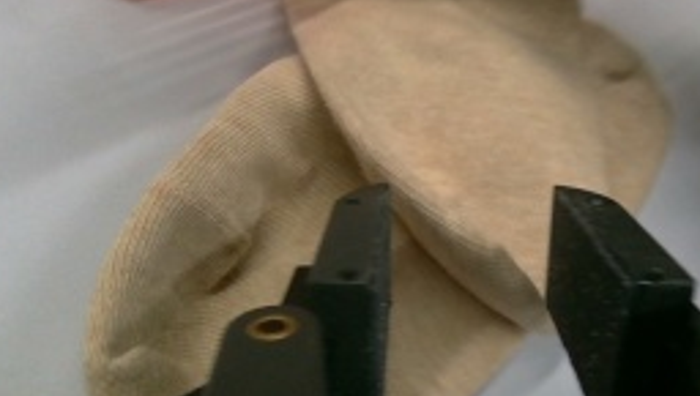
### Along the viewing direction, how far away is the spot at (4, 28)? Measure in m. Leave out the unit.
0.14

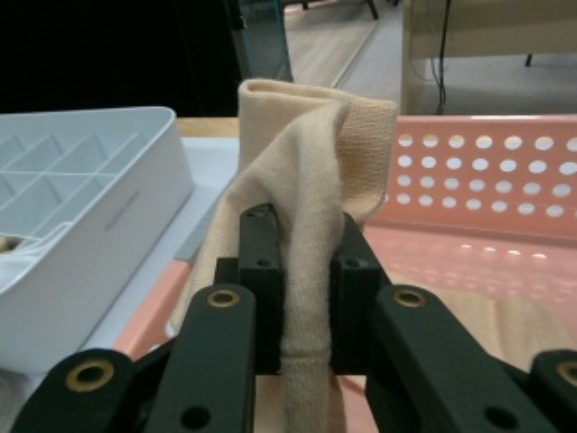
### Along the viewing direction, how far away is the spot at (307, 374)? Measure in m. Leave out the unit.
0.07

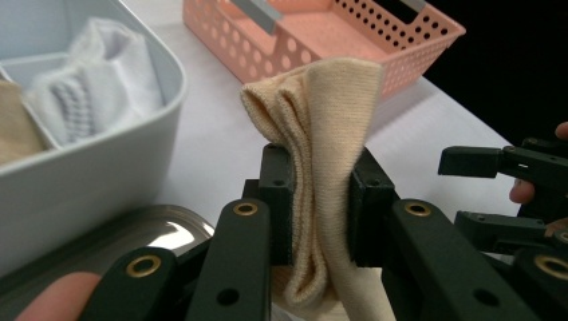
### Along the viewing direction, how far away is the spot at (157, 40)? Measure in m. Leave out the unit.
0.15

